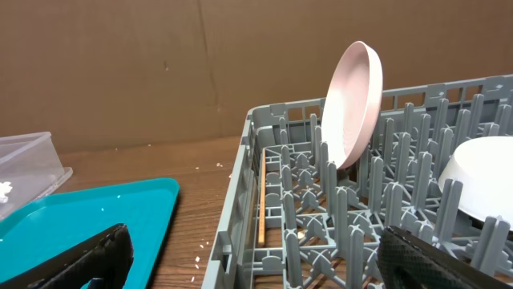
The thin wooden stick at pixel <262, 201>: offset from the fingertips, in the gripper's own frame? right 1 cm, then down 16 cm, then forward 23 cm
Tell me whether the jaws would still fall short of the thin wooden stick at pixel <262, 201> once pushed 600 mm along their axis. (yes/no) no
